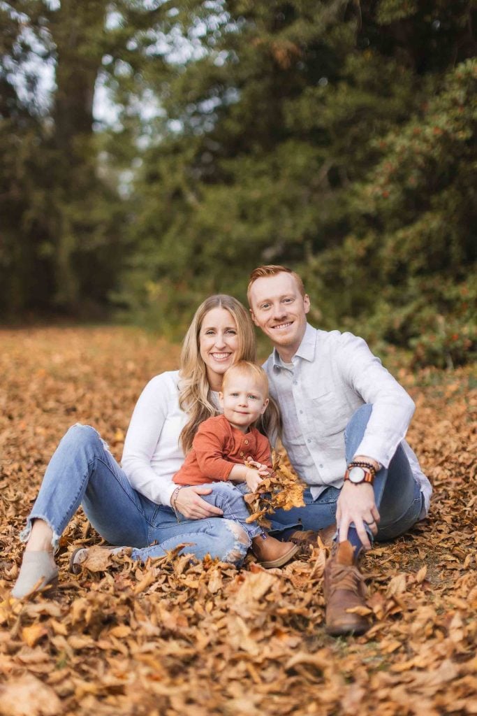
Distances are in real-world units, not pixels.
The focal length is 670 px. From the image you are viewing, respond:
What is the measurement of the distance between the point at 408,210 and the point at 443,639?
27.5 ft

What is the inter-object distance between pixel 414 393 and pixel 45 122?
46.4 ft

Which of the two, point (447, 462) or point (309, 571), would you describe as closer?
point (309, 571)

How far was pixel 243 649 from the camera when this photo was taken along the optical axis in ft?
8.38

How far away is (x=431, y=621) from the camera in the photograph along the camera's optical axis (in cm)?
271

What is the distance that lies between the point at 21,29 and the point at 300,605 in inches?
555

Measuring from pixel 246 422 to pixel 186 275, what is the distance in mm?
11573

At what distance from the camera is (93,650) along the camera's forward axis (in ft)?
8.58

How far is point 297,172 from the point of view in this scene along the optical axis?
12500 mm

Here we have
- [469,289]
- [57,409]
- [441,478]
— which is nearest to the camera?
[441,478]

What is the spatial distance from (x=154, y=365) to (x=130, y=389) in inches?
87.8

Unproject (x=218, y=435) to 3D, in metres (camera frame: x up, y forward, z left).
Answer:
(-0.39, 3.41, 0.10)

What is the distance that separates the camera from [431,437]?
5801 mm

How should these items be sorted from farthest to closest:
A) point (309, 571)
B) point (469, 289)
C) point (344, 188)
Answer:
point (344, 188) → point (469, 289) → point (309, 571)

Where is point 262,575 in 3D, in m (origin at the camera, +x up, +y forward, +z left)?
(-0.95, 2.93, -0.11)

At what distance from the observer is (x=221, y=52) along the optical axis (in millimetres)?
11812

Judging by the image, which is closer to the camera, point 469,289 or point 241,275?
point 469,289

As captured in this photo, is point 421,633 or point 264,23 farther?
point 264,23

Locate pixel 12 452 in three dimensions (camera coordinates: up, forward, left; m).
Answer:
(-0.80, 5.71, 1.92)

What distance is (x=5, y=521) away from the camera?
13.7 ft

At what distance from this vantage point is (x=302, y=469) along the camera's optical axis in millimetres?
3686

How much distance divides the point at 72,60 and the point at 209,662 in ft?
47.8

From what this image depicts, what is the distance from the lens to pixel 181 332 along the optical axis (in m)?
14.8
